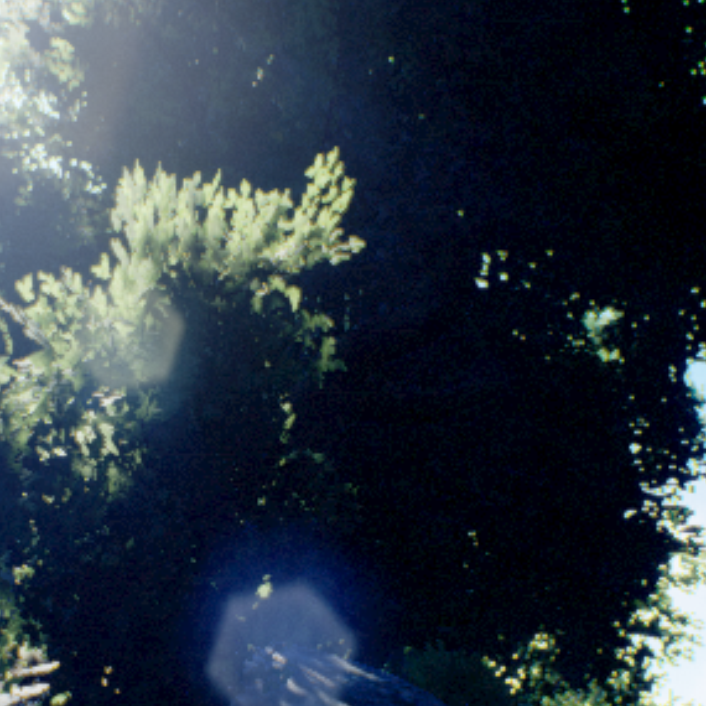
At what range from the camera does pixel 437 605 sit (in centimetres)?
3753

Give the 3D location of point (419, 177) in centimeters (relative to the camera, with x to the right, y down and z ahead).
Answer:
(148, -431, 2196)

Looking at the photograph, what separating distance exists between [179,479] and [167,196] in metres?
1.50

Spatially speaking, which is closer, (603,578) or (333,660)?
(333,660)

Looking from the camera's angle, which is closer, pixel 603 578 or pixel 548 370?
pixel 548 370

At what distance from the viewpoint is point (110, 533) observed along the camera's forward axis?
443cm

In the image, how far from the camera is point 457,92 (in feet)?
79.3

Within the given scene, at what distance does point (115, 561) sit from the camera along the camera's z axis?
379 centimetres

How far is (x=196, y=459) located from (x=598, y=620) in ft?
123

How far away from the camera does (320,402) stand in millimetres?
27065

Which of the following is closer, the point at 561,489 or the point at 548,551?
the point at 561,489

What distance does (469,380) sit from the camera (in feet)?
96.3

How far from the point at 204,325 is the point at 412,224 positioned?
21.1 metres

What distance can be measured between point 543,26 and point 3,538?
75.6 feet

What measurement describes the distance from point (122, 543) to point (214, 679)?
957 millimetres

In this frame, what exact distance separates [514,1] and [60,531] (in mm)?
18595

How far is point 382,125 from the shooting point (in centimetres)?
2570

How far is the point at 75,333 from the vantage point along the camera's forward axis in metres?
4.36

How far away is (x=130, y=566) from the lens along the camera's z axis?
4067mm

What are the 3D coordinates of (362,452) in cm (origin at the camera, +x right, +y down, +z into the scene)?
(26, 427, 3349)

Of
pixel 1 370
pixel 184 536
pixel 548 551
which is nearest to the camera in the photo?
pixel 184 536

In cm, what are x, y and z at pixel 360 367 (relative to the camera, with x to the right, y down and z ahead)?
(8, 64, 2703)

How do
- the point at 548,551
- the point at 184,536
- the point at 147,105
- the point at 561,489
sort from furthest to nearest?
the point at 548,551 > the point at 561,489 > the point at 147,105 > the point at 184,536
